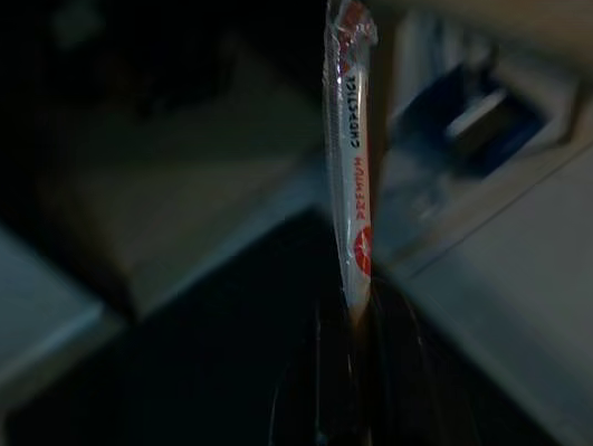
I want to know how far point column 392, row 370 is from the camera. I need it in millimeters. Roughly 70mm from the viewpoint.
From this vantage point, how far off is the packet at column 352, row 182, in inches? Roughly 3.6in from the viewpoint.
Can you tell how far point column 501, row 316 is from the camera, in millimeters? I'd estimate 836mm.
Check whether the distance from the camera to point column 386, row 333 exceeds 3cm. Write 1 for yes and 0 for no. 1
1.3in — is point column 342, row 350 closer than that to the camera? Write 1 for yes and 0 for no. 0
